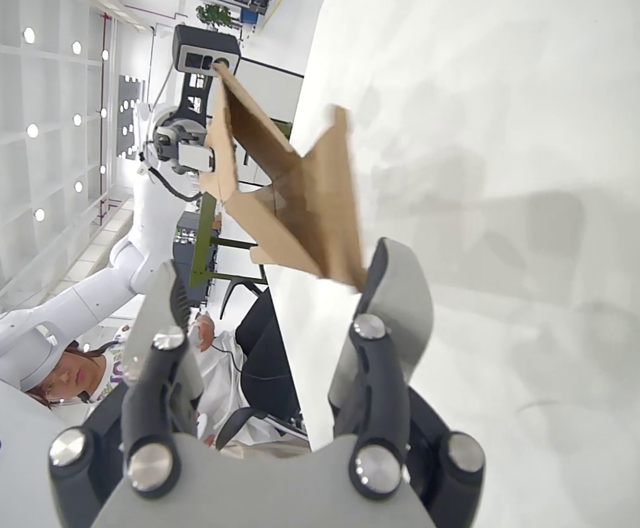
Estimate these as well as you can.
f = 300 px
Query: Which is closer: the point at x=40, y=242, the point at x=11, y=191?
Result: The point at x=11, y=191.
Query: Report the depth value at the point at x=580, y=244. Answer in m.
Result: 0.149 metres.
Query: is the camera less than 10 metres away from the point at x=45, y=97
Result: Yes.
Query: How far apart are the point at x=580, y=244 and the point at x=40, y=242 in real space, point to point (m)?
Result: 7.049 metres.
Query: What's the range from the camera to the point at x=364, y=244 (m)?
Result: 0.338 metres.
